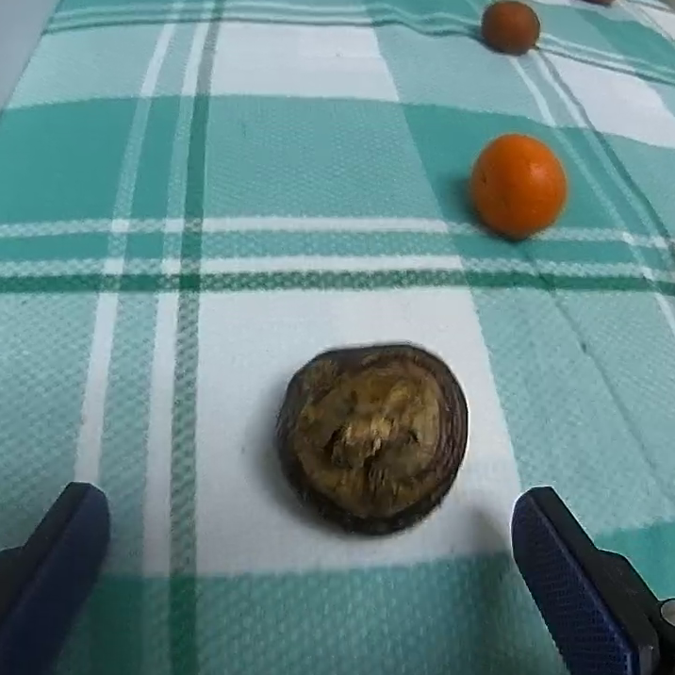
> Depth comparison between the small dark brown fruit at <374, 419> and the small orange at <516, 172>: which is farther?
the small orange
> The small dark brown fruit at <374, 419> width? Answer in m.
about 0.040 m
